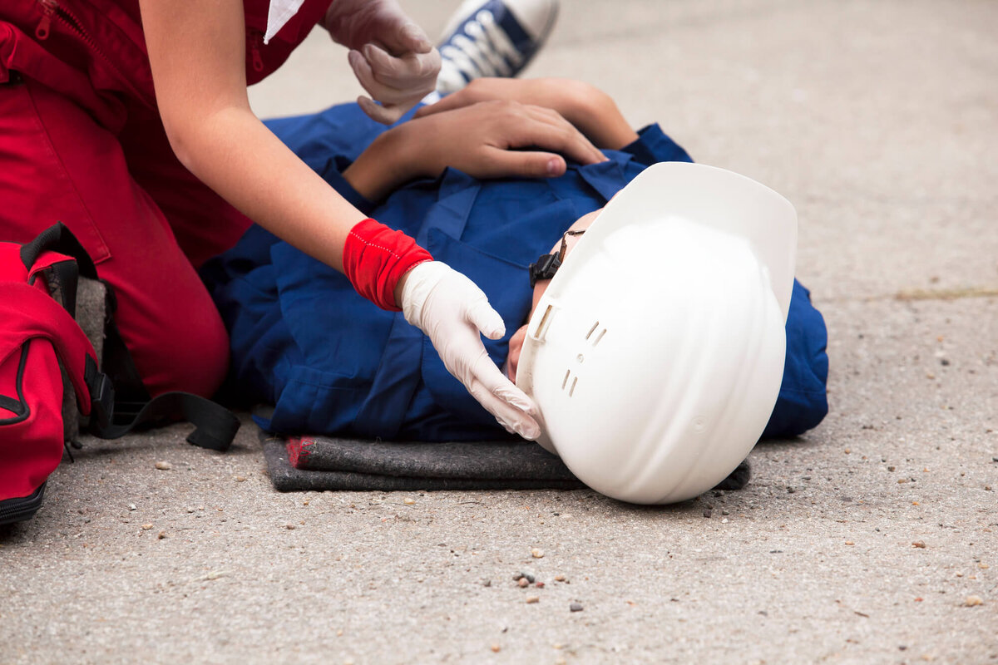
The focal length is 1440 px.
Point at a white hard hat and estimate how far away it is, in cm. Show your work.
Position in the image: (664, 333)
Edges: (604, 491), (727, 171)
Size in the image = √((727 − 604)² + (491 − 171)²) = 343 px
Actual size ≈ 28.4 cm
Distance from the camera = focal length × actual size / size in the image = 1440 × 28.4 / 343 = 119.2 cm
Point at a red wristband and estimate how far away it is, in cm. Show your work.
Position in the image: (379, 260)
Edges: (374, 220), (385, 308)
Size in the image = √((385 − 374)² + (308 − 220)²) = 89 px
Actual size ≈ 7.7 cm
Distance from the camera = focal length × actual size / size in the image = 1440 × 7.7 / 89 = 124.6 cm
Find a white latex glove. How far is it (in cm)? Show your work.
Position in the image: (463, 341)
Edges: (417, 265), (531, 439)
Size in the image = √((531 − 417)² + (439 − 265)²) = 208 px
Actual size ≈ 17.8 cm
Distance from the camera = focal length × actual size / size in the image = 1440 × 17.8 / 208 = 123.2 cm
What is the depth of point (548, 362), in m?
1.230
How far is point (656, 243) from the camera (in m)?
1.208
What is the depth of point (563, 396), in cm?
121.5
